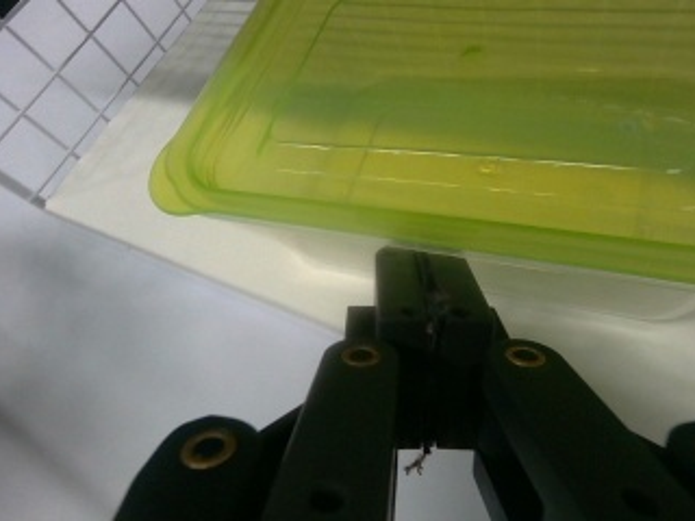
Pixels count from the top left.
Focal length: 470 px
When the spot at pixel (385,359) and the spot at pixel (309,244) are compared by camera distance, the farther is the spot at pixel (309,244).
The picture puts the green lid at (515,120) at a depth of 16.7 centimeters.
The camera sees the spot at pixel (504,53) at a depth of 18.0 centimeters.
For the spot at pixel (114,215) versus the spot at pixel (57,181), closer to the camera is the spot at pixel (114,215).
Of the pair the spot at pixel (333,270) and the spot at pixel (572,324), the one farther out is the spot at pixel (333,270).
